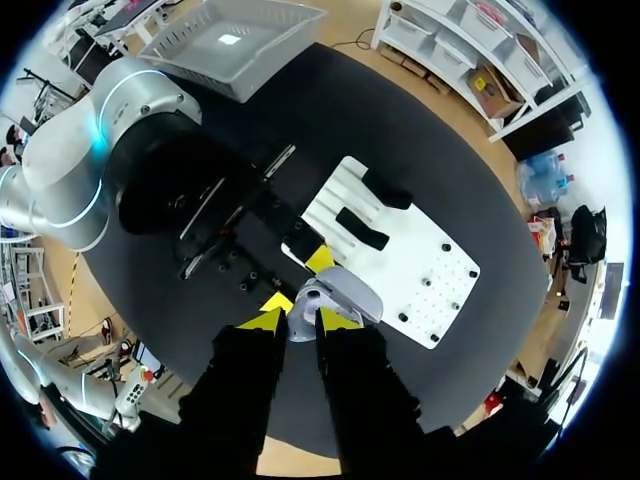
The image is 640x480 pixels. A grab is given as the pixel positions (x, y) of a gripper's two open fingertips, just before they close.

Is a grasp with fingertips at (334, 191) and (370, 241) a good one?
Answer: No

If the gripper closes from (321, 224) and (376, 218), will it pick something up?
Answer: No

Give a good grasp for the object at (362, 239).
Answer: [[332, 205], [381, 253]]

